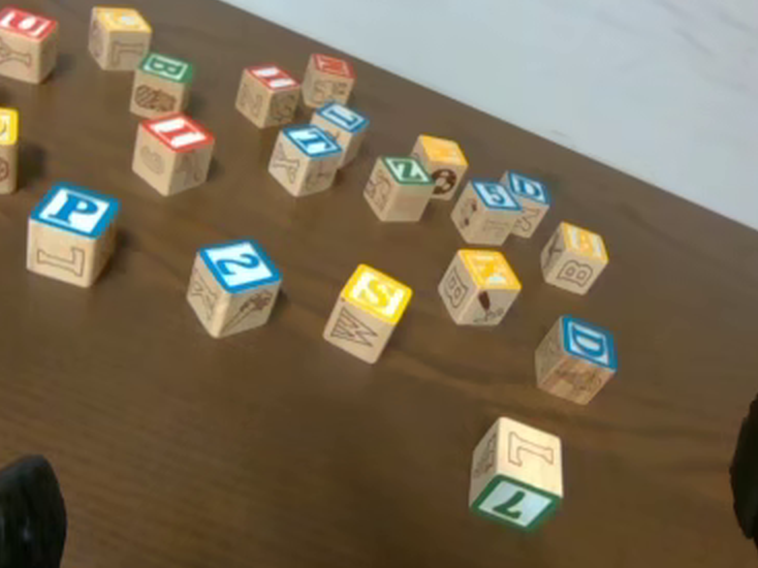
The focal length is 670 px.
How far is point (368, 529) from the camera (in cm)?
26.4
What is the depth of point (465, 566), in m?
0.268
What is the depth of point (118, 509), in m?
0.236
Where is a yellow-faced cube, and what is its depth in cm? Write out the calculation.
Position in the image: (374, 298)
Edges: (348, 352), (385, 276)
Size in the image = √((385 - 348)² + (352 - 276)²) = 85 px
Actual size ≈ 4.1 cm
Depth = focal length · actual size / size in the image = 670 · 4.1 / 85 = 32.3 cm
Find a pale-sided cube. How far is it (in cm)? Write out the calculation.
Position in the image: (236, 273)
Edges: (188, 298), (280, 275)
Size in the image = √((280 - 188)² + (298 - 275)²) = 95 px
Actual size ≈ 4.5 cm
Depth = focal length · actual size / size in the image = 670 · 4.5 / 95 = 31.7 cm
